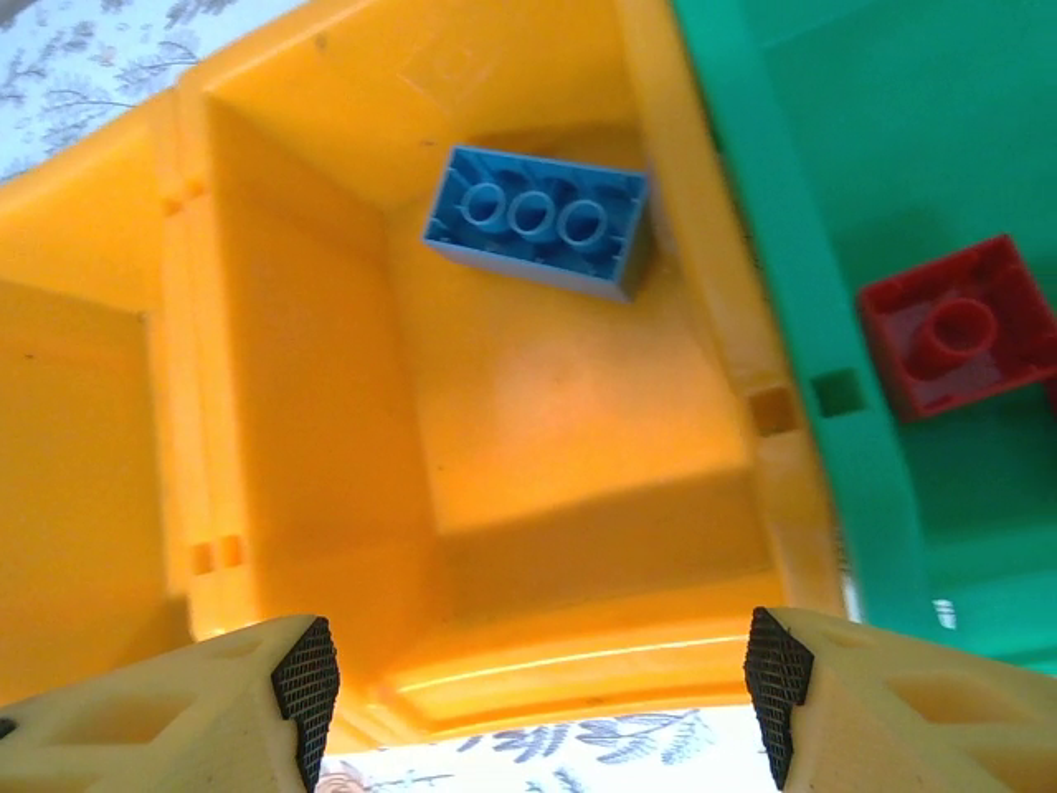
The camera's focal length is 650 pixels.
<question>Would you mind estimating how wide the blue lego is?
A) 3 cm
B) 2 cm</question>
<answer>A</answer>
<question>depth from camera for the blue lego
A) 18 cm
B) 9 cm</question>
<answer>A</answer>
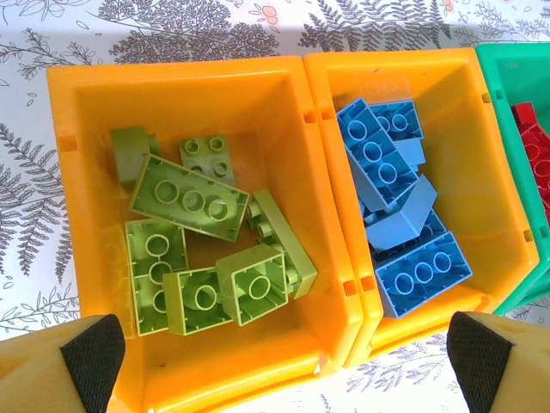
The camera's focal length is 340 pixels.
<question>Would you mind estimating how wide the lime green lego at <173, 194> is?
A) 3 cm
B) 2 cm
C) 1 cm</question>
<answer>A</answer>
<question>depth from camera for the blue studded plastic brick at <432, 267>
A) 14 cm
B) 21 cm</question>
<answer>B</answer>
